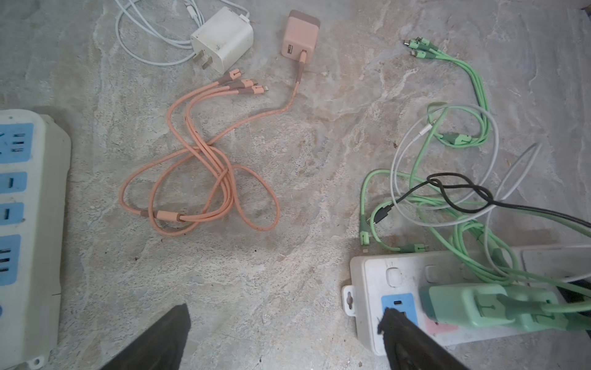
The depth at the white power strip seen at column 364, row 272 is 20 cm.
The estimated depth of the point at column 246, row 31 from the camera is 25 cm.
In this photo, of the point at column 206, row 319 and the point at column 354, row 193, the one closer to the camera is the point at column 206, row 319.
From the lens, the point at column 507, row 265 is about 21 cm away.
The nearer to the camera, of the point at column 473, row 298 and the point at column 235, row 167, is the point at column 473, row 298.
As far as I can tell, the point at column 384, row 153 is 27 cm from the camera.
